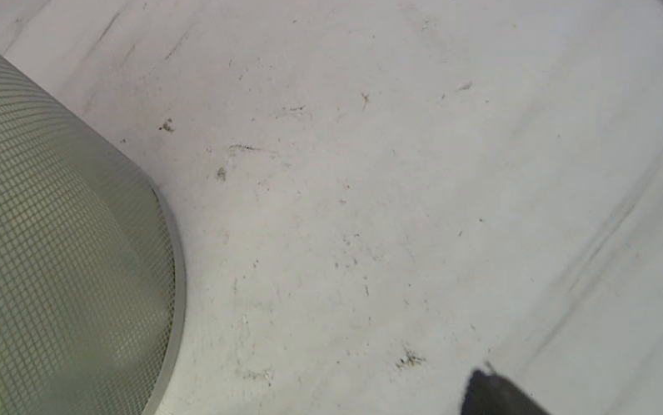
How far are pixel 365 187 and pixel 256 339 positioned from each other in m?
0.102

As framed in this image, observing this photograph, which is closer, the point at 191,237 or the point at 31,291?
the point at 31,291

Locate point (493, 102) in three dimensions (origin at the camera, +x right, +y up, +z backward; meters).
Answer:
(0.086, 0.057, -0.338)

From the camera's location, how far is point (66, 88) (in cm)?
41.2

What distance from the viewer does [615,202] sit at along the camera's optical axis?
315 mm

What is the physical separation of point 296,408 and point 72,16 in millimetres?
333

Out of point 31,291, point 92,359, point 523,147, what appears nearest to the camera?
point 31,291

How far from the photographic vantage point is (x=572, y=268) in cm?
31.3

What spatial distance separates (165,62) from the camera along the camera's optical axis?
396 millimetres

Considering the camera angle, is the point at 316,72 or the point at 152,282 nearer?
the point at 152,282

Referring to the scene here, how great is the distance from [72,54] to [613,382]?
0.394 meters

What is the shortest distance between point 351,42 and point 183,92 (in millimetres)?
122

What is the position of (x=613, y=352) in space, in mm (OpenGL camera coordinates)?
(119, -55, -303)

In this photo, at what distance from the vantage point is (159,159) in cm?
37.7

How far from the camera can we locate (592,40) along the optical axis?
0.334 m

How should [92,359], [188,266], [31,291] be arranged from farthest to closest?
1. [188,266]
2. [92,359]
3. [31,291]

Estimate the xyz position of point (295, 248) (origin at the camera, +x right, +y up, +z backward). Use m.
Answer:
(-0.023, -0.021, -0.342)

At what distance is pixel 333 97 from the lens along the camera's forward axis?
359mm

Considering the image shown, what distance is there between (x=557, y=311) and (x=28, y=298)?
241 millimetres

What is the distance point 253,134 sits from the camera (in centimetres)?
36.6

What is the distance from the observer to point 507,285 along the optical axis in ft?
1.040

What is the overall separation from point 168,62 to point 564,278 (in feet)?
0.890

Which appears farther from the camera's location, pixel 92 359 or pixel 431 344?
pixel 431 344
